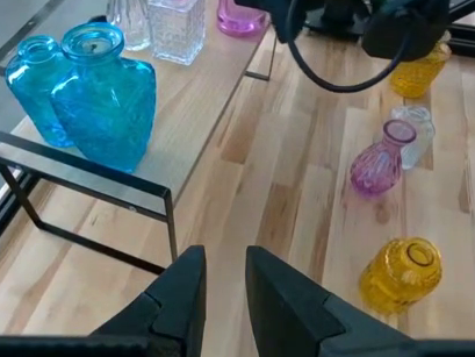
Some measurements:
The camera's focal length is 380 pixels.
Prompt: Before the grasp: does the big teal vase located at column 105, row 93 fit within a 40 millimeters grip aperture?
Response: No

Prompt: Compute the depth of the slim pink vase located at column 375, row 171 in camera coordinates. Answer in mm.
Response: The slim pink vase located at column 375, row 171 sits about 476 millimeters away.

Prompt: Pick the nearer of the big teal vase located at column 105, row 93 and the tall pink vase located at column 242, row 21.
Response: The nearer one is the big teal vase.

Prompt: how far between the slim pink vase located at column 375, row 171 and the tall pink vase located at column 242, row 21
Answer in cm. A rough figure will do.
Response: Approximately 25 centimeters.

